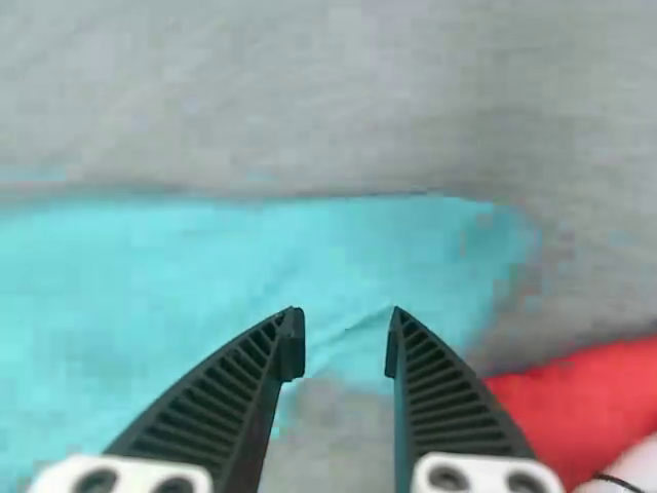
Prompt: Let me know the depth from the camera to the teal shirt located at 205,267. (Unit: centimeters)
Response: The teal shirt located at 205,267 sits about 22.0 cm away.

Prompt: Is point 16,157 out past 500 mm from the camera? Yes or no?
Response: No

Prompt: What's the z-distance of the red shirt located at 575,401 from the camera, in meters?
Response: Somewhere near 0.200 m.

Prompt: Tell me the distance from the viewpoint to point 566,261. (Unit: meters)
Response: Close to 0.229 m.

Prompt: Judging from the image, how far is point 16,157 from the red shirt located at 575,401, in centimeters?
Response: Straight line: 27.8 cm.

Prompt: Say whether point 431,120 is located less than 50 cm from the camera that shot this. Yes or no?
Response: Yes

